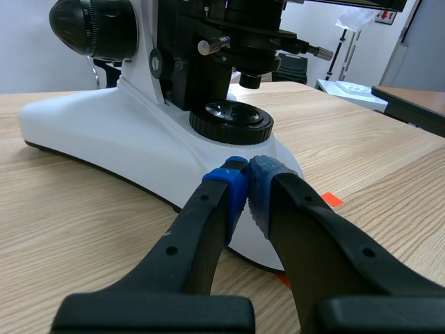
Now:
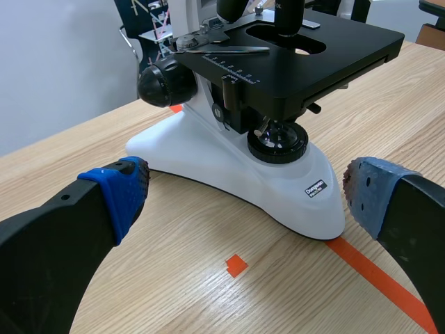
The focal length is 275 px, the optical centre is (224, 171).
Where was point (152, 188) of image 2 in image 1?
[40, 174]
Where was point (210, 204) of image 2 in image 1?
[119, 206]
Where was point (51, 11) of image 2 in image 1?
[13, 14]
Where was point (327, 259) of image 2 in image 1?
[283, 304]
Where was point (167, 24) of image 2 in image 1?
hidden
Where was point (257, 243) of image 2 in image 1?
hidden
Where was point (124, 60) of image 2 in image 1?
[84, 86]
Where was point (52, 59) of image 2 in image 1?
out of view
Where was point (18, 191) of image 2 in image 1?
out of view
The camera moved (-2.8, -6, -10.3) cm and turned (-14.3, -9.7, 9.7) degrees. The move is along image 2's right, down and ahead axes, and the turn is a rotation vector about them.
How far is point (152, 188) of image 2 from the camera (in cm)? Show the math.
In image 1: (40, 174)
Lens distortion: small
Without the rotation = (40, 174) rotated by (14.3, 9.7, -9.7) degrees = (96, 133)
Shift in x = 96 - 152 = -56 px
Pixels from centre = 96 - 224 = -128 px
Depth = (focal length * move right - pixels from centre * move ahead) / shift = (275 * (-2.8) - (-128) * (-10.3)) / (-56) = (-770 - 1318.4) / (-56) = -2088.4 / (-56) = 37.3 cm
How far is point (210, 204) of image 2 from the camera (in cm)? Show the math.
In image 1: (119, 206)
Lens distortion: small
Without the rotation = (119, 206) rotated by (14.3, 9.7, -9.7) degrees = (171, 150)
Shift in y = 150 - 204 = -54 px
Pixels from centre = 150 - 171 = -21 px
Depth = (focal length * move down - pixels from centre * move ahead) / shift = (275 * (-6) - (-21) * (-10.3)) / (-54) = (-1650 - 216.3) / (-54) = -1866.3 / (-54) = 34.6 cm
